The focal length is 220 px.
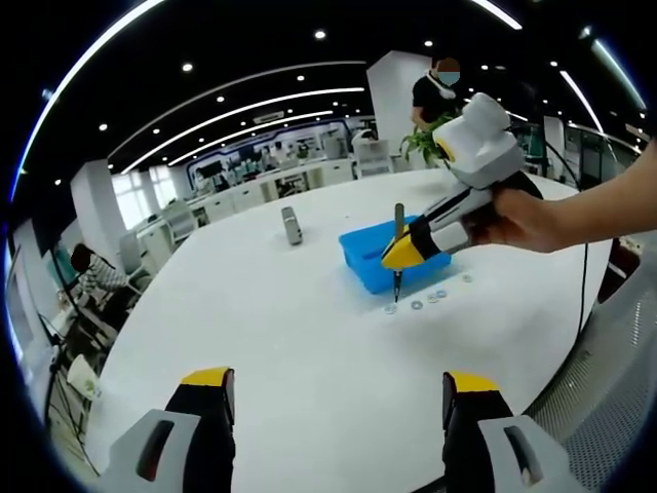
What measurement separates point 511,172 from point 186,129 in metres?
5.571

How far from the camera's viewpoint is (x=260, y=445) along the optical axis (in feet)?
0.469

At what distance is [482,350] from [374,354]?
0.409 ft

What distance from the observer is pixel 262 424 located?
0.163m

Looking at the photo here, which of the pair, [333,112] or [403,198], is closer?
[403,198]

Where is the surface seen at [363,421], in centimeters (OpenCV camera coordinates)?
(2.1, 13.8, 15.8)

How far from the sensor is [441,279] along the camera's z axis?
0.303 m

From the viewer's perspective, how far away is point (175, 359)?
241 mm

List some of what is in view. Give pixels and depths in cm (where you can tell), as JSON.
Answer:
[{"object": "washers", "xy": [416, 304], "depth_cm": 27.4}, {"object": "container", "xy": [361, 256]}, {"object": "black cable", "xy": [583, 280]}]

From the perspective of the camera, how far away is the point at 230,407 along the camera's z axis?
0.247 feet

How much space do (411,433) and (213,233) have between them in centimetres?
91.8

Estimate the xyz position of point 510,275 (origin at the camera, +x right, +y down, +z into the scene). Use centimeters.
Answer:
(27.9, 1.3, 27.3)

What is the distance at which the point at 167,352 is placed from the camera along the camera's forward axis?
25.4cm

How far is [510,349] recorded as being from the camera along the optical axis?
0.174 m

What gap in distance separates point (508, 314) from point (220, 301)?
1.533 ft

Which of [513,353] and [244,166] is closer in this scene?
[513,353]

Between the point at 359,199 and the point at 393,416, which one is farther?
the point at 359,199

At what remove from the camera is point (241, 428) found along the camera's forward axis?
158mm
